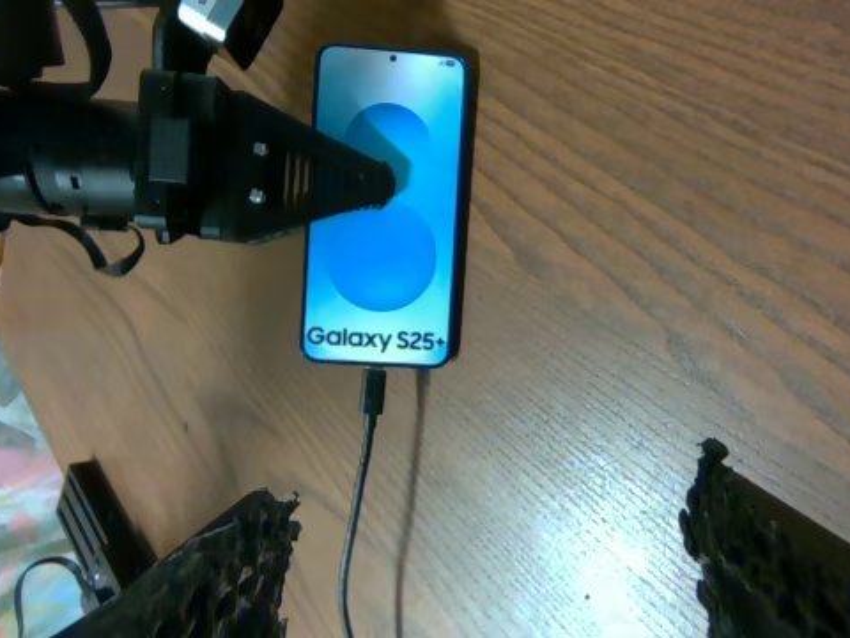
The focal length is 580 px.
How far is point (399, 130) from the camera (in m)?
0.283
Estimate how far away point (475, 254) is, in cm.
28.9
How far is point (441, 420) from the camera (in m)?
0.300
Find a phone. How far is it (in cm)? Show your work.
Pixel: (386, 254)
Edge pixels: (379, 364), (397, 49)
Apparent size = sqrt((397 - 379)**2 + (364 - 49)**2) = 316 px
Physical size ~ 15.6 cm
Distance = focal length * physical size / apparent size = 580 * 15.6 / 316 = 28.6 cm
